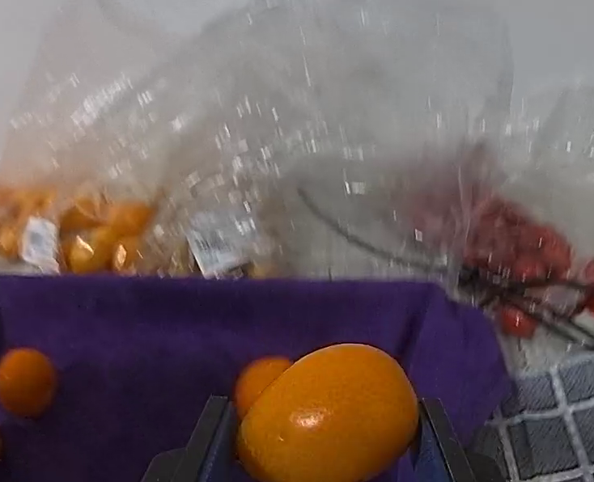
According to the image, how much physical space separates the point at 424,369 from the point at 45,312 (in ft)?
0.819

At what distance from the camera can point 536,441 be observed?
224 mm

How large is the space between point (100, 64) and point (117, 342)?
0.640ft

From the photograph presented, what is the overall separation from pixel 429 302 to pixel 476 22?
0.233 m

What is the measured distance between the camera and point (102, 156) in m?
0.361

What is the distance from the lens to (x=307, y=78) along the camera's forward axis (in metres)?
0.271

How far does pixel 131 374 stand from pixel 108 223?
0.133m

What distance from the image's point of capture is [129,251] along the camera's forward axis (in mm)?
358

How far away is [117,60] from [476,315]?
0.291m

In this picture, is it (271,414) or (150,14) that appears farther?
(150,14)

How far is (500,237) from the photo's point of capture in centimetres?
31.8

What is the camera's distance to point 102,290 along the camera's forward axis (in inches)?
12.16

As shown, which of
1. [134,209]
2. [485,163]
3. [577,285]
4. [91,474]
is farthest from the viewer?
[134,209]

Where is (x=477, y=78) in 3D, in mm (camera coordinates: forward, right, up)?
(244, 95, 88)

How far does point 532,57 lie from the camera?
36.0cm

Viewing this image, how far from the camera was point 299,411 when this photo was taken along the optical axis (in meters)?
0.099

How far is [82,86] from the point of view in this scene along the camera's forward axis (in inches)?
13.16

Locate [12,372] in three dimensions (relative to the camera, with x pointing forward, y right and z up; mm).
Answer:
(243, -163, -71)

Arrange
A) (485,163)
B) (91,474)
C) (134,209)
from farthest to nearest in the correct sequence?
(134,209)
(485,163)
(91,474)

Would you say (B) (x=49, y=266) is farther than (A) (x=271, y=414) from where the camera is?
Yes

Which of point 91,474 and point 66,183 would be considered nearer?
point 91,474

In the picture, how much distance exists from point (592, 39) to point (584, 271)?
0.671 feet

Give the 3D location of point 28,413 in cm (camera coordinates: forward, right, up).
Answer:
(24.7, -15.7, -9.6)
